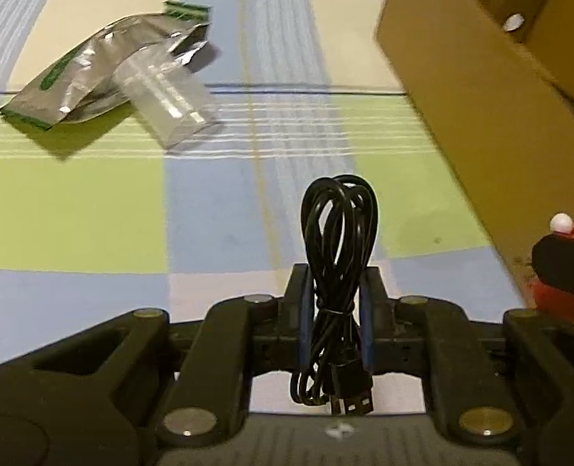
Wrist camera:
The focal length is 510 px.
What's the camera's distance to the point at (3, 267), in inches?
11.5 inches
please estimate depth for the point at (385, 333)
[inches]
4.0 inches
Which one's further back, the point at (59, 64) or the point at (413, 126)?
the point at (413, 126)
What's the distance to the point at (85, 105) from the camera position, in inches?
13.8 inches
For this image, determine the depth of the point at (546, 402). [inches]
2.7 inches
